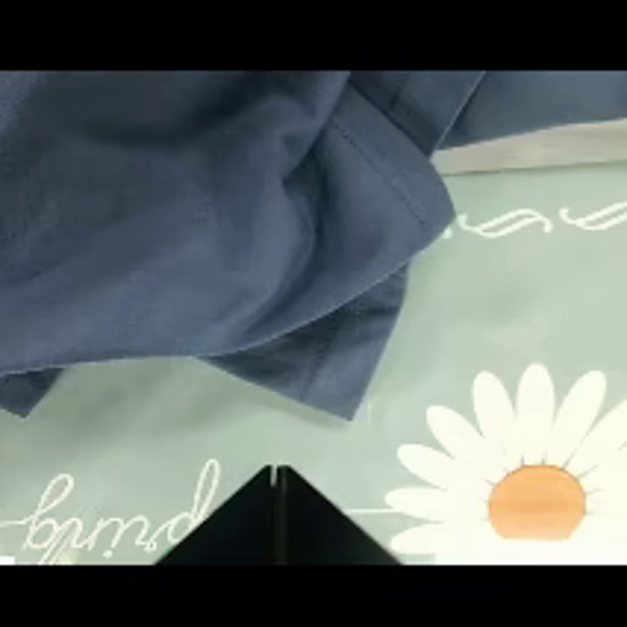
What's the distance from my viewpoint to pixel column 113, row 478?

30.0 cm

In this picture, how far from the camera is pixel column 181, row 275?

25.8 cm

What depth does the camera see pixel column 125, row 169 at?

26.0 cm

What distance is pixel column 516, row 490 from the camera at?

28.8 cm

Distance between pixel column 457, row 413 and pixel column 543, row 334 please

4.6 cm

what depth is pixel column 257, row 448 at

29.3 cm

